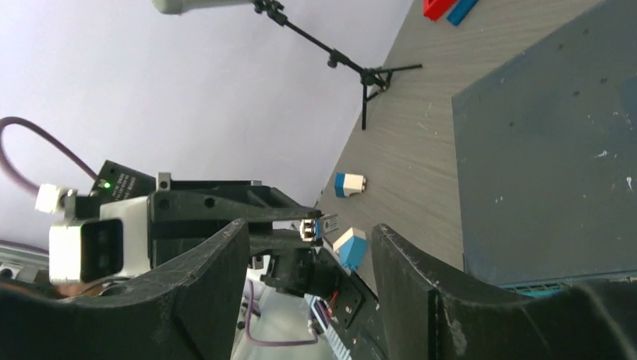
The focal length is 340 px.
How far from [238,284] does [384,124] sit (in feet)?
2.113

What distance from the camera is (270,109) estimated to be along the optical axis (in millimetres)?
824

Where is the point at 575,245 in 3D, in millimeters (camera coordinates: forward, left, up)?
(297, -228, -58)

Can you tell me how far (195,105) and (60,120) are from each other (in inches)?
10.59

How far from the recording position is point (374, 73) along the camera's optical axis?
732 millimetres

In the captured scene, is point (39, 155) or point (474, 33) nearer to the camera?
point (474, 33)

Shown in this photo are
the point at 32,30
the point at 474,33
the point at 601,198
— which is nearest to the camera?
the point at 601,198

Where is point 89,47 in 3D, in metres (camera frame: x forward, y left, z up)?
(0.668, 0.460, 0.267)

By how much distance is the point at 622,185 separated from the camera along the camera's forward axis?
0.283 meters

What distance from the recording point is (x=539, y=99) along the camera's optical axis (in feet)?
1.242

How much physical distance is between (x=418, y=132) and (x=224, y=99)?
0.445 meters

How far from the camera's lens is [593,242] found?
0.286 metres

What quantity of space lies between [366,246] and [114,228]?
1.515 feet

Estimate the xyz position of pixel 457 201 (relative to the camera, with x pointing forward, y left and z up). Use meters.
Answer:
(0.481, -0.198, -0.031)

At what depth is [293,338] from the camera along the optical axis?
723 mm

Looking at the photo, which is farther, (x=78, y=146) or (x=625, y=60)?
(x=78, y=146)

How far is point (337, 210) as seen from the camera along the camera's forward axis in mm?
763

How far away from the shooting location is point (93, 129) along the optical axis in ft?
2.333

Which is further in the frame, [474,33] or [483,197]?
[474,33]

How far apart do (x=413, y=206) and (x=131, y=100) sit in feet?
2.036

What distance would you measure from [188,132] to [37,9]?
1.133 feet

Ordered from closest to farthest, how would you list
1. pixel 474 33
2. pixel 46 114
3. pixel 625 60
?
pixel 625 60 → pixel 474 33 → pixel 46 114

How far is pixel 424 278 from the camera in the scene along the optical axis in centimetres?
7.9
